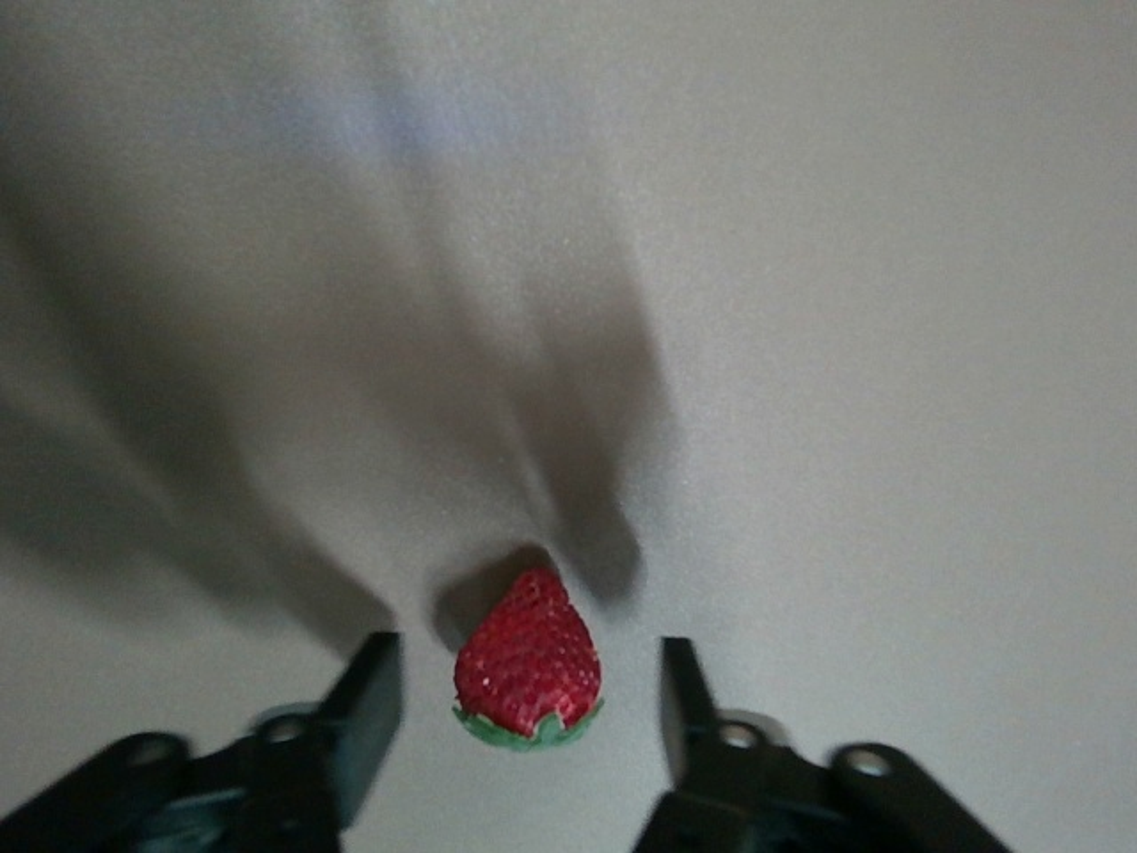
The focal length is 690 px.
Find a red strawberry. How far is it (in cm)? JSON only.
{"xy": [526, 670], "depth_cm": 13.6}
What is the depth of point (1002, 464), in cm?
17.4
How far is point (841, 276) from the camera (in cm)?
14.0
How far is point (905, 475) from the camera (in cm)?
16.9
